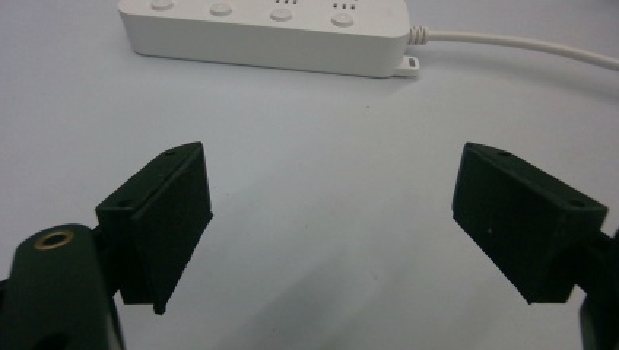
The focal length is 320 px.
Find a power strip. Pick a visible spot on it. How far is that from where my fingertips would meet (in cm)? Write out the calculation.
Where the fingertips would meet: pixel (338, 193), depth: about 11.2 cm
Power strip: pixel (270, 37), depth: about 21.0 cm
Ahead = object depth - fingertip depth = 21.0 - 11.2 = 9.8 cm
Right of the fingertips: about -3.5 cm
Down from the fingertips: about -9.8 cm
Total distance = sqrt(ahead^2 + right^2 + down^2) = sqrt(9.8^2 + (-3.5)^2 + (-9.8)^2) = 14.3 cm
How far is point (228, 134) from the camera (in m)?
0.184
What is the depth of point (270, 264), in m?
0.135
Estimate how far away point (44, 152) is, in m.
0.171
